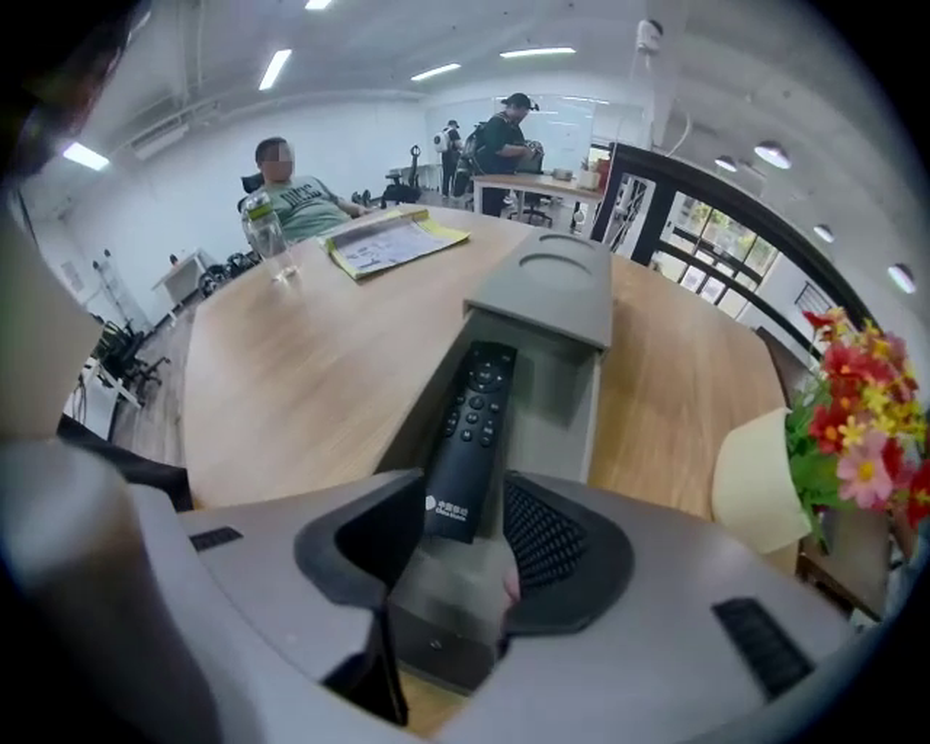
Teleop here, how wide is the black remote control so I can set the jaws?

1.5 inches

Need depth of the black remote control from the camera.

5.6 inches

